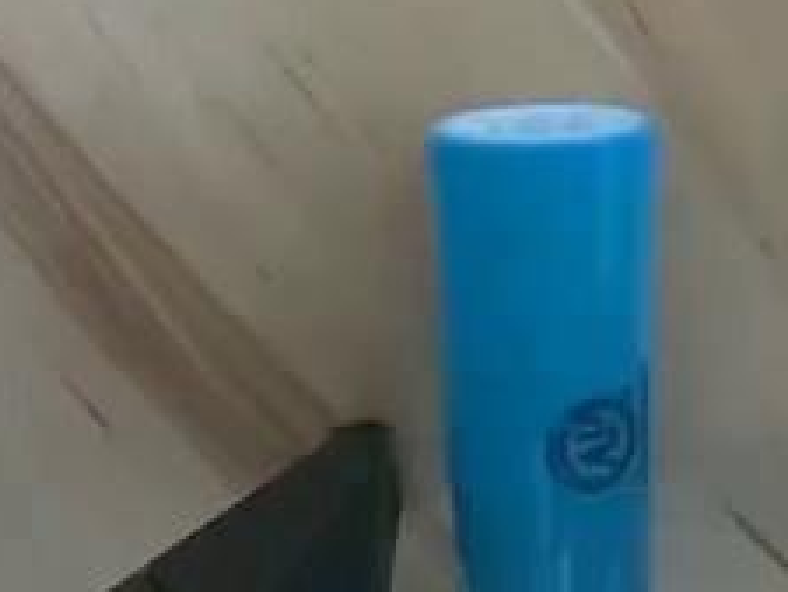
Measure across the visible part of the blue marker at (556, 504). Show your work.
Physical span: about 1.6 cm
Opposite edges: (453, 504), (646, 504)
Span in pixels = 646 - 453 = 193 px
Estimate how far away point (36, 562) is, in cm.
11.0
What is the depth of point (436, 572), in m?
0.11
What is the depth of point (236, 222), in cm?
10.0
